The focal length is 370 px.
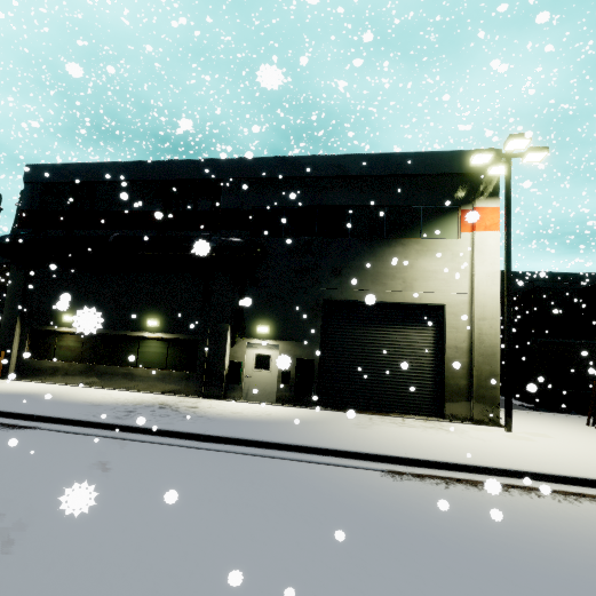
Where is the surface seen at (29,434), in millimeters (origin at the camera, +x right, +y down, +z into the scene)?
(-6746, 3426, 9260)

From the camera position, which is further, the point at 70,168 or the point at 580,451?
the point at 70,168

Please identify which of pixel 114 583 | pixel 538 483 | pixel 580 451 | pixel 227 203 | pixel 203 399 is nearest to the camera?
pixel 114 583

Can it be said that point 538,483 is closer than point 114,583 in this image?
No

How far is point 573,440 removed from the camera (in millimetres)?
11235

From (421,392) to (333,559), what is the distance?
1119 centimetres

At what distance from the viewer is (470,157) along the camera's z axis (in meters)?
13.8

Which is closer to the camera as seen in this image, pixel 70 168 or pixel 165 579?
pixel 165 579

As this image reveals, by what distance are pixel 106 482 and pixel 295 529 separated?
3600 mm

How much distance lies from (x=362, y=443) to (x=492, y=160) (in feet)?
41.3

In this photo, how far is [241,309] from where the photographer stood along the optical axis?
1625 centimetres

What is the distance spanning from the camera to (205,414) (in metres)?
11.8

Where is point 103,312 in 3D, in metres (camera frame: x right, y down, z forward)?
(-9.28, 0.72, 17.65)

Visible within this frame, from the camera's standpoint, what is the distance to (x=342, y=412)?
45.3 feet

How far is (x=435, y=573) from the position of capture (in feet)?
14.2

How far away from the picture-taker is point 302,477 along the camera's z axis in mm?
7311

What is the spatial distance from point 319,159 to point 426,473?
43.5 feet

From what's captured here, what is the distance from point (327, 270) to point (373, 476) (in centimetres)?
959

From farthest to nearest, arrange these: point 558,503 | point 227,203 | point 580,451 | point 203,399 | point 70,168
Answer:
1. point 70,168
2. point 227,203
3. point 203,399
4. point 580,451
5. point 558,503

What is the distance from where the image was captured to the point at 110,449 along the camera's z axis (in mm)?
8448

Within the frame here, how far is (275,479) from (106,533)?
10.3 ft

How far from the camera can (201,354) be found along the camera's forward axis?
16393 millimetres

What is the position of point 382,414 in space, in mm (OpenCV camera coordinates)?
(3382, 4640, 14431)
